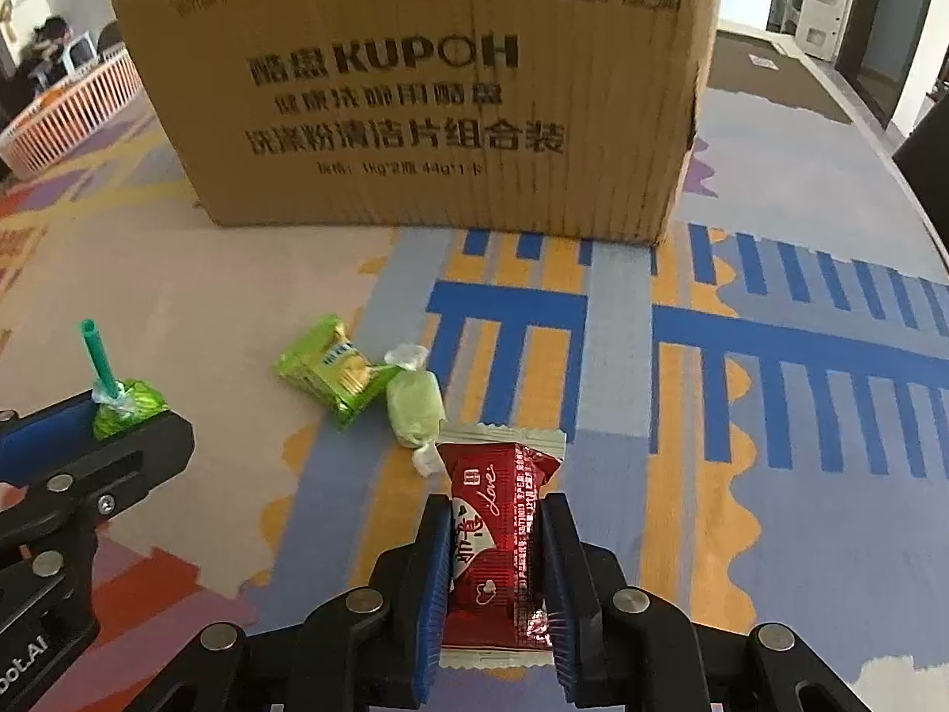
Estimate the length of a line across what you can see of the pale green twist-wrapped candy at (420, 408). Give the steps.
Actual span ~ 1.7 cm
Opposite edges: (389, 414), (443, 405)
Span in the image = sqrt((443 - 389)**2 + (414 - 405)**2) = 55 px
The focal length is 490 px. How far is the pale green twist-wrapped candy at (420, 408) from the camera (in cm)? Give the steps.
Distance from the camera = focal length * actual span / span in the image = 490 * 1.7 / 55 = 15.1 cm
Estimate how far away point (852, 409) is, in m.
0.153
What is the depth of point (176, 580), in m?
0.133
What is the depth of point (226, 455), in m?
0.158
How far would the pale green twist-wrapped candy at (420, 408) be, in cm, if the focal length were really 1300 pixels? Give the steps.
Distance from the camera = focal length * actual span / span in the image = 1300 * 1.7 / 55 = 40.2 cm
